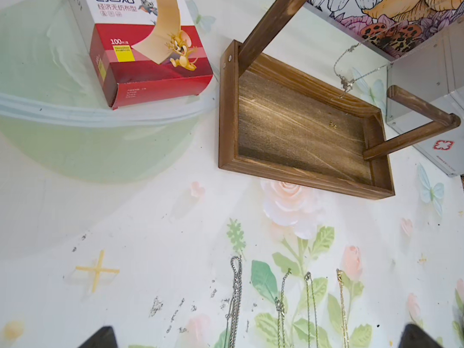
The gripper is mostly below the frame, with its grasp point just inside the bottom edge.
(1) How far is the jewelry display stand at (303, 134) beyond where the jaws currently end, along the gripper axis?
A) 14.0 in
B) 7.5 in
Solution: A)
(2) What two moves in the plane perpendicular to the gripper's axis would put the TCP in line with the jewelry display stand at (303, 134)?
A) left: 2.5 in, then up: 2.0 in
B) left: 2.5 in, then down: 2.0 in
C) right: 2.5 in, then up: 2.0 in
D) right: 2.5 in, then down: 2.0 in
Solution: D)
